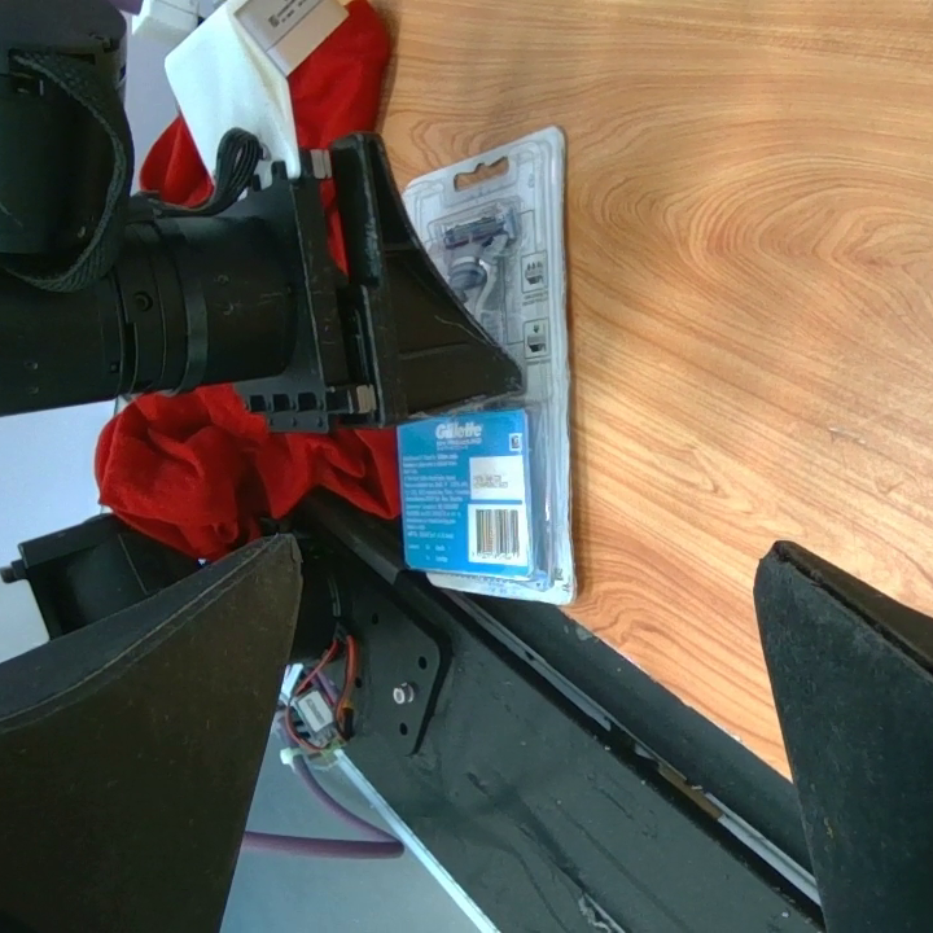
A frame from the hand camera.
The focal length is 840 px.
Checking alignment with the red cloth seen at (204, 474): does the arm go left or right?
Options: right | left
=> left
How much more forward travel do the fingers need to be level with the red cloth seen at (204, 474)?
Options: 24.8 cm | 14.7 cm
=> 14.7 cm
